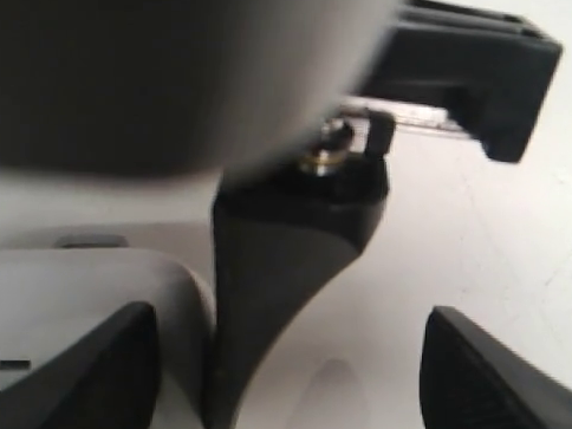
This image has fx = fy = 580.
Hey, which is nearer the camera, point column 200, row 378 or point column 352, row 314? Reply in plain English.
Point column 200, row 378 is closer to the camera.
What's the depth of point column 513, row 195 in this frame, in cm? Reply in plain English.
Point column 513, row 195 sits about 16.6 centimeters away.
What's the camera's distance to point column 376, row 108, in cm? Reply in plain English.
Looks like 9.5 centimeters.
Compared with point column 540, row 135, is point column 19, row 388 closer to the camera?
Yep.
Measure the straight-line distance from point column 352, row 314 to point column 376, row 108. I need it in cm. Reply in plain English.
Somewhere around 7.7 centimeters.
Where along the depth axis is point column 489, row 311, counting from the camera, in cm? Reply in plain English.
15.7 centimeters.
